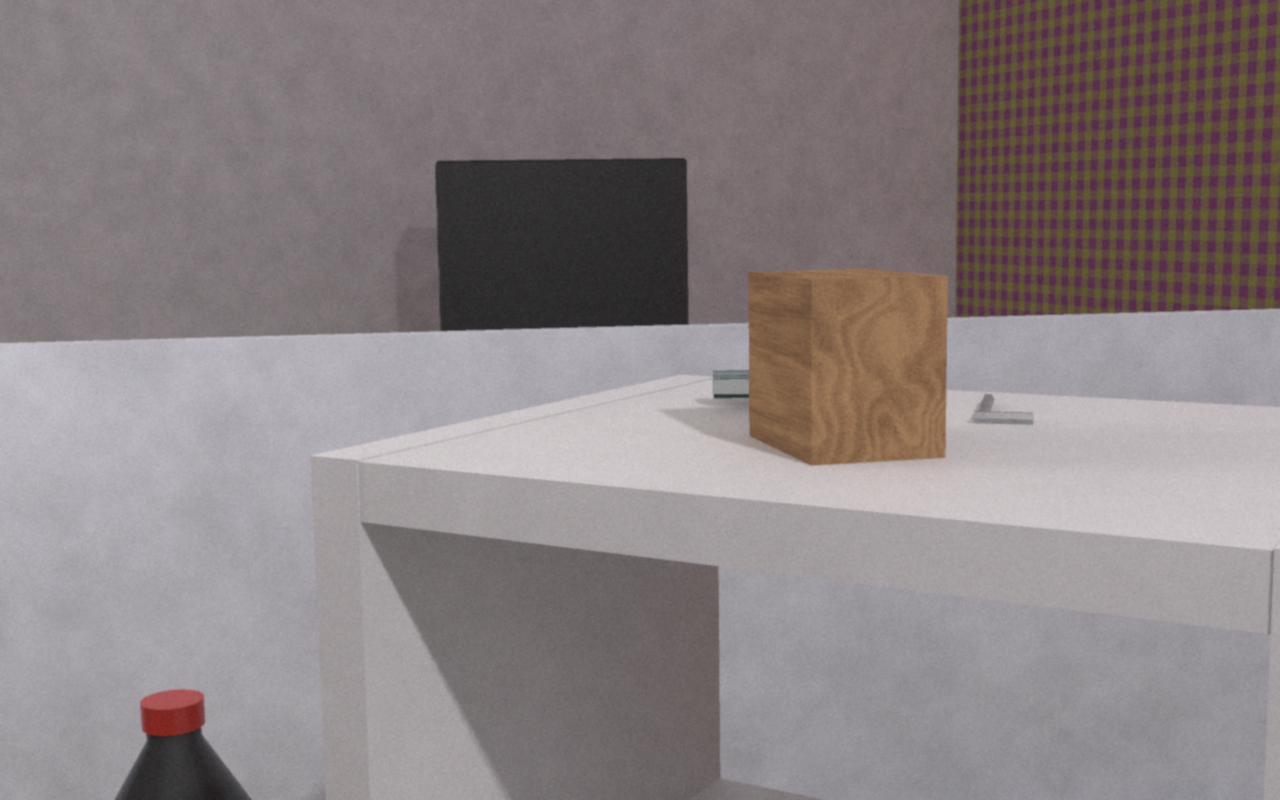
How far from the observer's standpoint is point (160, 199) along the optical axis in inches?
112.27

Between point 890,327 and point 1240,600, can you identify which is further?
point 890,327

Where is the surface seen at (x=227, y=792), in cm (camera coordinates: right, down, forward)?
(-20.1, 19.1, 71.7)

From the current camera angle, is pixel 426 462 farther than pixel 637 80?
No

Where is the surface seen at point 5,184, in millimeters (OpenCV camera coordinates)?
(-1177, -400, 2735)

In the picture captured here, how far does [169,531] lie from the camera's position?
0.916 m

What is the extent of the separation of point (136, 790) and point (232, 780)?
0.046 meters

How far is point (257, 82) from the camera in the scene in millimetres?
2903

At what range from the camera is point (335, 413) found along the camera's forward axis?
922 mm

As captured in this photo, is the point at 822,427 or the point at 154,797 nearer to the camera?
the point at 822,427

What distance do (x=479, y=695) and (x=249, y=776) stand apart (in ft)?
1.766

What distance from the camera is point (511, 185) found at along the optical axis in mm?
2371

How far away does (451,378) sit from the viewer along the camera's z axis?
0.930m

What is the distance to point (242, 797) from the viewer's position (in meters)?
0.726

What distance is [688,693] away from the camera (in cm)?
58.8

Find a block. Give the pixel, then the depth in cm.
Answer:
(848, 364), 39.1 cm

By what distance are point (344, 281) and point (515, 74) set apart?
57.1 centimetres

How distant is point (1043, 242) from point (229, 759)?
2.745 metres
